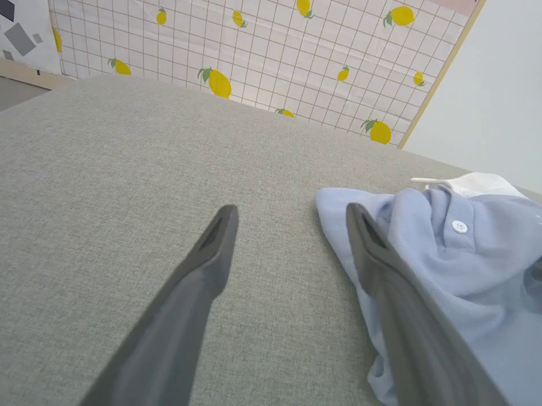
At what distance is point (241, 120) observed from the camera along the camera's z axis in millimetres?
388

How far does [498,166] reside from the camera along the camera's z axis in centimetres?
115.5

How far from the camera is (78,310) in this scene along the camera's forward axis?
0.166m

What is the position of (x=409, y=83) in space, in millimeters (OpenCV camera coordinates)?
(441, -382, 844)

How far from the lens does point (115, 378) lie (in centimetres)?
5.3

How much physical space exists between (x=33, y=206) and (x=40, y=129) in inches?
4.78

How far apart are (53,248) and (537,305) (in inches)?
13.69

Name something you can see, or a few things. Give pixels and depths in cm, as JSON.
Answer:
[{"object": "lemon-print grid panel", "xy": [237, 51], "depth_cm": 85.1}]

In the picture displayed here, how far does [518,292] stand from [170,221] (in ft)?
0.869

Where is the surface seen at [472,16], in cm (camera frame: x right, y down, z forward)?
(56.7, -52.7, 71.3)

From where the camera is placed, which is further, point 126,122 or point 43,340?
point 126,122

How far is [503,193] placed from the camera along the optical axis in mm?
278

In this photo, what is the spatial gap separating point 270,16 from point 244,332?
2.861ft

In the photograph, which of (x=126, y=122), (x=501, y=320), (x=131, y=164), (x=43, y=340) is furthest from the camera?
(x=126, y=122)

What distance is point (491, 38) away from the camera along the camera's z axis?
0.882 m

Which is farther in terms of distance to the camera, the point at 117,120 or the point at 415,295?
the point at 117,120

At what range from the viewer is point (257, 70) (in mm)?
878

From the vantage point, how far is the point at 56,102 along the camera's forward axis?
0.337 m
